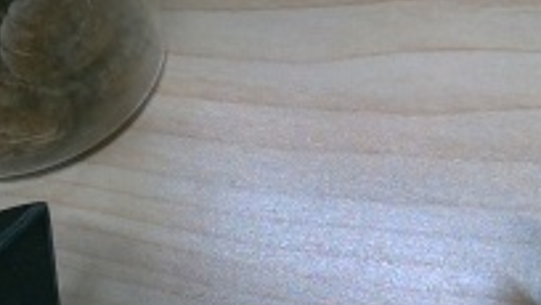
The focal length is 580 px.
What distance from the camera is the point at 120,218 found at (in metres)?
0.11

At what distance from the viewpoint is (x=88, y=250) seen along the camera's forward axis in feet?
0.34

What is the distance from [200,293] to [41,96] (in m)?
0.04

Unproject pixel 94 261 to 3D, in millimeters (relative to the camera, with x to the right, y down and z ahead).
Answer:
(-32, 20, 103)

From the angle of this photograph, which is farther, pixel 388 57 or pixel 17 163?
pixel 388 57

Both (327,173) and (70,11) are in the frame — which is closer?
(70,11)

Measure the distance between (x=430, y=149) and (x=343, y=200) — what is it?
0.072 feet

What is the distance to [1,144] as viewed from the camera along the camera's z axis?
102 mm

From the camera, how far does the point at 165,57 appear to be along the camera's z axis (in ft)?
0.42

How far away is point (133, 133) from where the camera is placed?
118 mm

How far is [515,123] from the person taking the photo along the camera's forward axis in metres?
0.12

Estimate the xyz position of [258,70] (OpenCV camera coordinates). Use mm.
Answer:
(-3, -18, 127)

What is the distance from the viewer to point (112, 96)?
4.29 inches

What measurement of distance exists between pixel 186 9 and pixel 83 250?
0.205 feet

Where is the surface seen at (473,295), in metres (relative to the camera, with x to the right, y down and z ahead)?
(0.036, 0.025, 0.101)

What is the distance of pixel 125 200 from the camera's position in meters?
0.11

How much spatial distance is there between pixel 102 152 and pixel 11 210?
0.04m

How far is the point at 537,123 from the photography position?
122 mm

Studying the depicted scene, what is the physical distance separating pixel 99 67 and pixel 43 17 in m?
0.02

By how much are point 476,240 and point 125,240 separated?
0.213 feet

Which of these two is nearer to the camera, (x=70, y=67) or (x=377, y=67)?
(x=70, y=67)
